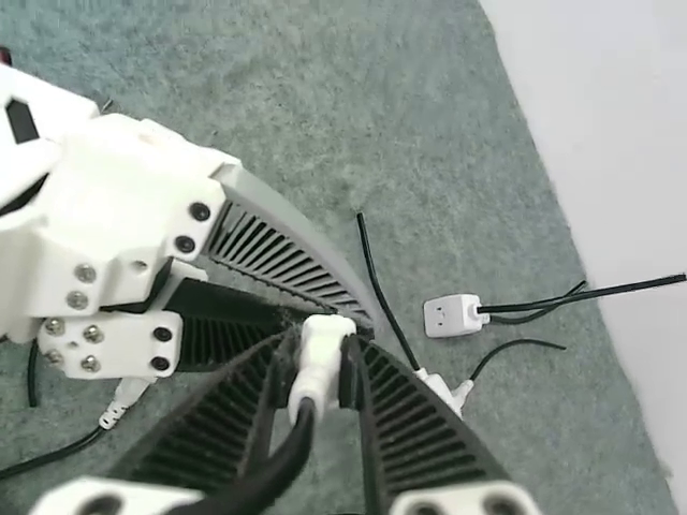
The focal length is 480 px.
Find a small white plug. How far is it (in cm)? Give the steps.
Pixel: (452, 315)
Edges: (453, 295), (459, 335)
Size in pixels = √((459 - 453)² + (335 - 295)²) = 40 px
True size ≈ 3.0 cm
Distance = focal length · true size / size in pixels = 480 · 3.0 / 40 = 36.0 cm
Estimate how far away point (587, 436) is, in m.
0.462
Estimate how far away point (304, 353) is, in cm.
12.6
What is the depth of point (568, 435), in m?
0.451
